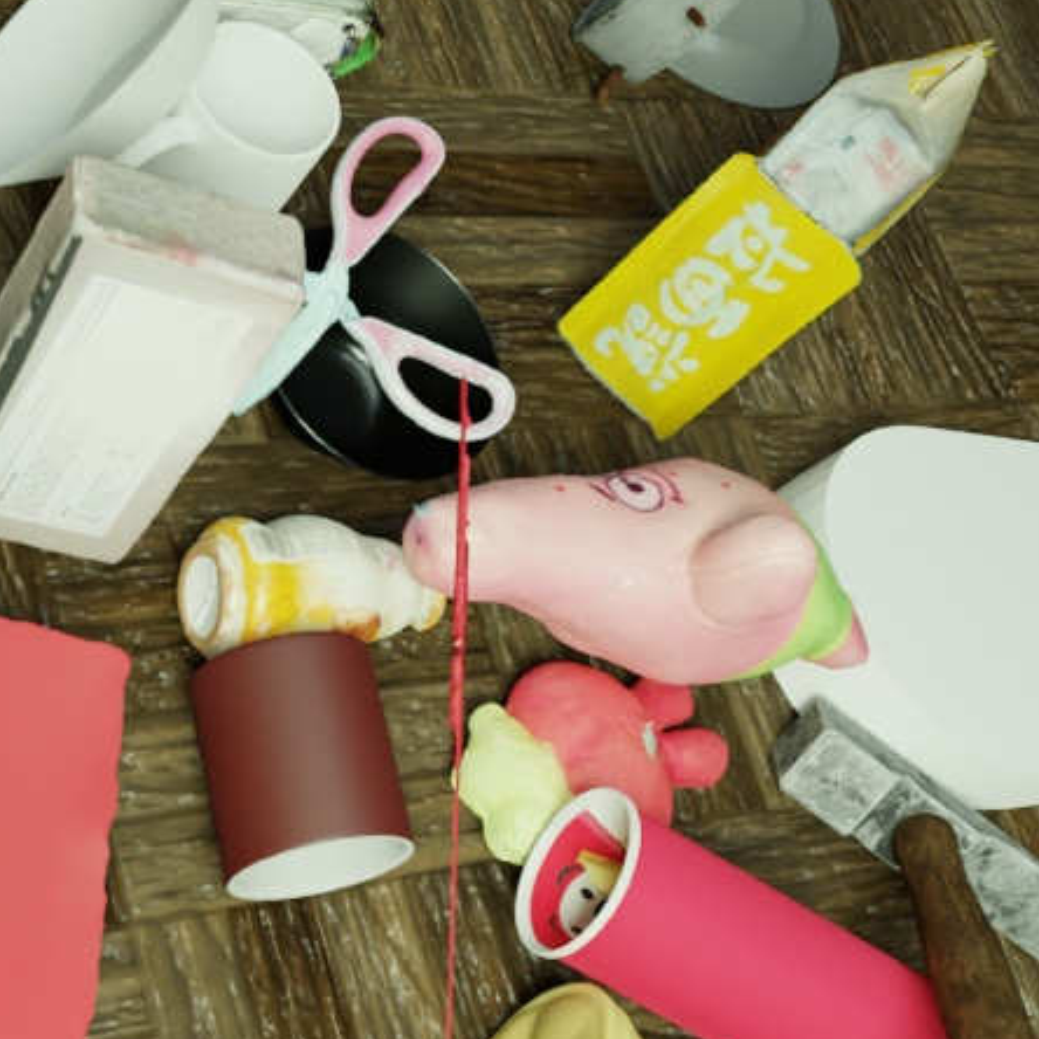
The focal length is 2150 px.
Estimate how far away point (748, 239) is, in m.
1.028
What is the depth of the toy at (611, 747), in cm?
91.1
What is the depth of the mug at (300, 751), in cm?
84.0
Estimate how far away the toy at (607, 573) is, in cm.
90.8
